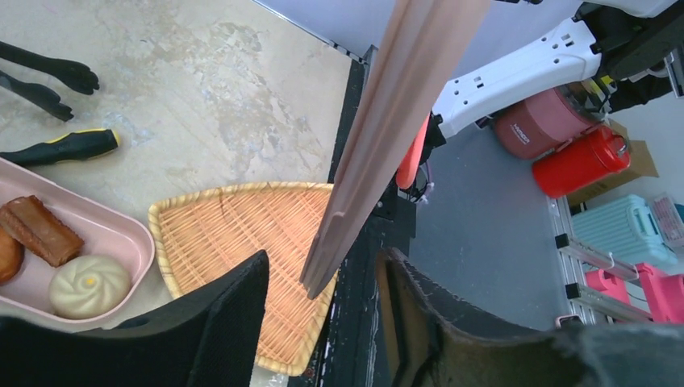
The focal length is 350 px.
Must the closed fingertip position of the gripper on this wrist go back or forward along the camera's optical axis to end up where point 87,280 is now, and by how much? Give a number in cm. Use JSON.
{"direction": "forward", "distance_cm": 14.7}

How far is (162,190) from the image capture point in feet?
1.314

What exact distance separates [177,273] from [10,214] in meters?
0.146

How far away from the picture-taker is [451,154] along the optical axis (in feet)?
2.338

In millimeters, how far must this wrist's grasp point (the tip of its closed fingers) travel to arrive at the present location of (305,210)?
303

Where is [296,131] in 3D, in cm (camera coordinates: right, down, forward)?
(-7.9, -10.1, 54.0)

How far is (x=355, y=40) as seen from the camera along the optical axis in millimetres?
722

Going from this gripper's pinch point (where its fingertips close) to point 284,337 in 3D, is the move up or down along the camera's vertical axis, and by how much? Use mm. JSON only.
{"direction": "down", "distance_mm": 129}

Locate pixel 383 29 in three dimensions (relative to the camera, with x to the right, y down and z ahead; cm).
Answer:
(7.3, -33.6, 69.3)

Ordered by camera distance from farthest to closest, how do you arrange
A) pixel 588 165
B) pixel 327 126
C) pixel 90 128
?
pixel 588 165
pixel 327 126
pixel 90 128

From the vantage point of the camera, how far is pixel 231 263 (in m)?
0.398

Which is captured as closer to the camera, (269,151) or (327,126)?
(269,151)

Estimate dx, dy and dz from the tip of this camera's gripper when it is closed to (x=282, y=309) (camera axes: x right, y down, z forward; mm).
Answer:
(-66, 105, 248)

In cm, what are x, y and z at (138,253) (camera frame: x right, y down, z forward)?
(-21.5, 5.9, 35.3)

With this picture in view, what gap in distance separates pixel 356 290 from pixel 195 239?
0.213 meters

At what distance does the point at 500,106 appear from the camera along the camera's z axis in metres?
0.440

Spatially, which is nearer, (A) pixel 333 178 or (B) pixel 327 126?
(A) pixel 333 178

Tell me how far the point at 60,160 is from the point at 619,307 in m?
0.991

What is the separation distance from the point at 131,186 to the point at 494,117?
2.498 feet

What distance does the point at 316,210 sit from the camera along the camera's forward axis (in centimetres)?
44.9

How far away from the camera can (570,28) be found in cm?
39.9

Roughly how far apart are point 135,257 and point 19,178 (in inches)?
4.89

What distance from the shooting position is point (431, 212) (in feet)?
1.994

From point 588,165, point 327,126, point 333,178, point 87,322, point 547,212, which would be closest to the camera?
point 87,322

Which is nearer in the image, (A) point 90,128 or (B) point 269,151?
(A) point 90,128

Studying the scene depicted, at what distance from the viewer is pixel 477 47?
701 millimetres

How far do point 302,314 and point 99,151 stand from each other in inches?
11.15
